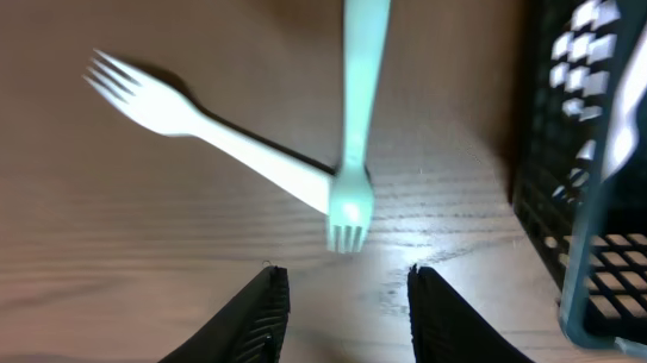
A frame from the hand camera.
(1) how much do i slide the jaws over and up or down so they're lined up on the dark basket seen at (641,304)
A rough figure will do. Spell it out.
Solution: Right by thirteen centimetres / down by six centimetres.
(2) Along the gripper's forward direction, how far do the fingertips have left to the dark basket seen at (641,304)? A rough figure will do. Spell it out.
Solution: Five centimetres.
